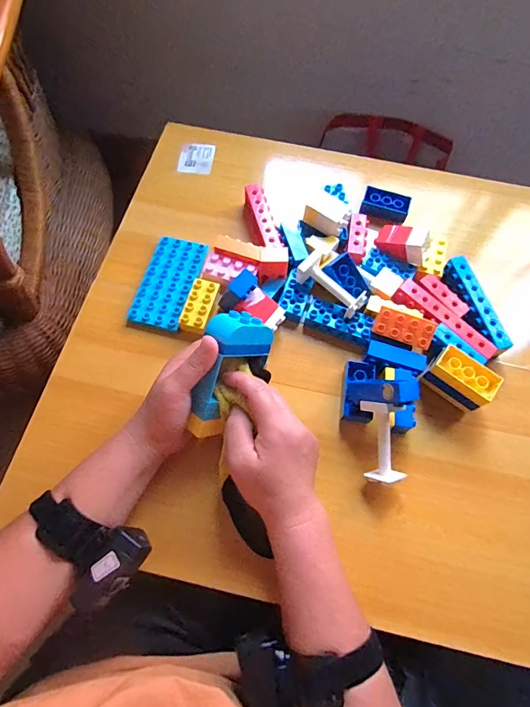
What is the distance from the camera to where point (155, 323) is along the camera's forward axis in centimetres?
48.5

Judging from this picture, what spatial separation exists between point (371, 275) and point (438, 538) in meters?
0.298

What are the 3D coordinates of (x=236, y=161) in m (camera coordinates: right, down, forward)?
(-0.042, -0.287, 0.606)

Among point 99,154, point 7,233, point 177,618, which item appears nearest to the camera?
point 177,618

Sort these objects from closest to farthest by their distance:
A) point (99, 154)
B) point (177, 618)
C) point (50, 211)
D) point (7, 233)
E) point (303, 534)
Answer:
point (303, 534), point (177, 618), point (7, 233), point (50, 211), point (99, 154)

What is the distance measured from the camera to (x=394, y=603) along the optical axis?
391mm

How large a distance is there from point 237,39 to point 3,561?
3.645 ft

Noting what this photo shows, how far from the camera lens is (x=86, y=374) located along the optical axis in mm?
462

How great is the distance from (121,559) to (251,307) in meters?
0.274

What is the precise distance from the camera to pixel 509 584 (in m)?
0.402

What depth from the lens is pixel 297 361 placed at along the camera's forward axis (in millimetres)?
485

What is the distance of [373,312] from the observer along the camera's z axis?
0.482 m

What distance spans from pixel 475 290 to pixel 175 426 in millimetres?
386

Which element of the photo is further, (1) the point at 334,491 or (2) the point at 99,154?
(2) the point at 99,154

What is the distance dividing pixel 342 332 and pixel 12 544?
380 mm

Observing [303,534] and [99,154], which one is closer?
[303,534]

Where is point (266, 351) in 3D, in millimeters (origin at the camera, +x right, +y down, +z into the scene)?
(1, -2, 407)

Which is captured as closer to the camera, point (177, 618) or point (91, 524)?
point (91, 524)

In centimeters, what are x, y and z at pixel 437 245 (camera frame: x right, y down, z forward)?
(22.6, -14.2, 53.6)

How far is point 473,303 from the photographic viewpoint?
490mm

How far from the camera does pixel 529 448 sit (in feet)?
1.480

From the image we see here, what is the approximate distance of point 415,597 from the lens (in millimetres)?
395

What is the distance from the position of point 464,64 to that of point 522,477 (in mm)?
1088
